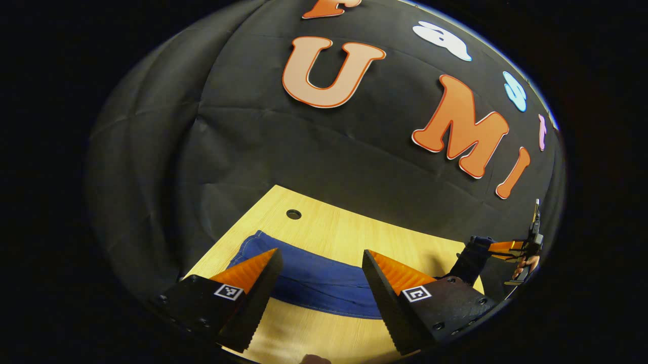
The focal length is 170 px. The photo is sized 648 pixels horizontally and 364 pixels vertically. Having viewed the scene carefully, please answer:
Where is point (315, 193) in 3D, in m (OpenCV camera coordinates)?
(-0.031, 0.040, 0.663)

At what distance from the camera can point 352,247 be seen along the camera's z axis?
1.698 feet

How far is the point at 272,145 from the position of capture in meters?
0.535

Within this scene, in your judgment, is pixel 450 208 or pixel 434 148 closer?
pixel 434 148

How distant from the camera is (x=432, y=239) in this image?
68.7 centimetres

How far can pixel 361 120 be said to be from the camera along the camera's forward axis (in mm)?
442

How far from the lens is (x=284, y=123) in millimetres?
476

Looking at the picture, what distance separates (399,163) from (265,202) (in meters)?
0.512

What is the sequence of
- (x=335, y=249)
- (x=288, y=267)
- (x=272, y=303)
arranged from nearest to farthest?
(x=272, y=303) → (x=288, y=267) → (x=335, y=249)

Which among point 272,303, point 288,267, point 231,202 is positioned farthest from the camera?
point 231,202

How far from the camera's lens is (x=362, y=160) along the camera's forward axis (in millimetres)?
527

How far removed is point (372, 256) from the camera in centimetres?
13.2

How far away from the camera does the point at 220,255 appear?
321mm

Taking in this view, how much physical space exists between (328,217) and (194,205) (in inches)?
24.85

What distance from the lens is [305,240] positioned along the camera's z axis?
48.5cm

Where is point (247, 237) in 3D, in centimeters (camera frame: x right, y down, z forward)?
(-22.0, 17.3, 41.2)

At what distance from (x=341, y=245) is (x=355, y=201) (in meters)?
0.223

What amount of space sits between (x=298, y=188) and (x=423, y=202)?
20.84 inches

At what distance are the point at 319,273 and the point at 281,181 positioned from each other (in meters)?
0.422

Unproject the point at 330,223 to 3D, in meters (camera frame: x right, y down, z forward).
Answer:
(0.030, 0.168, 0.607)

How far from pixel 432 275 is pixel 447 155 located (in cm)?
53.5

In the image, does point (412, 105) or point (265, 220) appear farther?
point (265, 220)

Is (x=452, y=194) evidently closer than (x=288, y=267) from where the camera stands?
No
